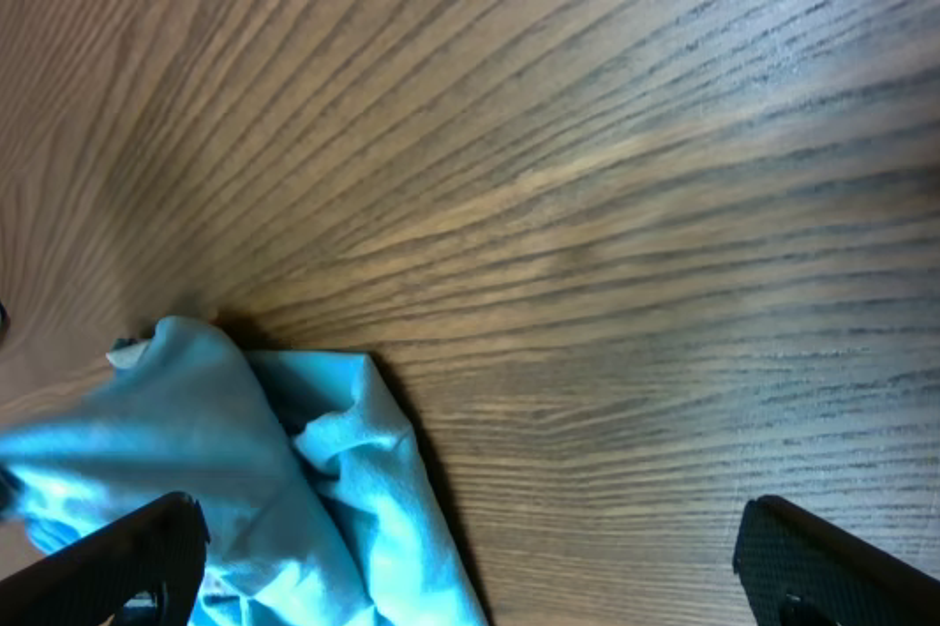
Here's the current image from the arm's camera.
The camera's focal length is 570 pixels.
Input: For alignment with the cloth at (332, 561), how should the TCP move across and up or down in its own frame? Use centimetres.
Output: 5.4cm left; 10.7cm down
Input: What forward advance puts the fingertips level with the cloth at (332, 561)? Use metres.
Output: 0.089m
